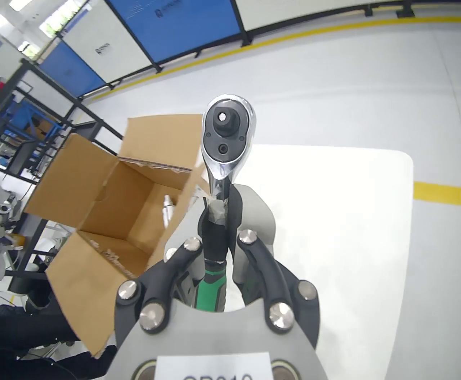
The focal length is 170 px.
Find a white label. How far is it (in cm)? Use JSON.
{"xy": [239, 366], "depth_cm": 4.6}
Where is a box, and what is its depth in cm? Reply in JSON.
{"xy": [95, 191], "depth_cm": 47.7}
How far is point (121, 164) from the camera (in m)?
0.510
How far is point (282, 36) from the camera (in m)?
1.736
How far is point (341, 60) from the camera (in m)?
1.312
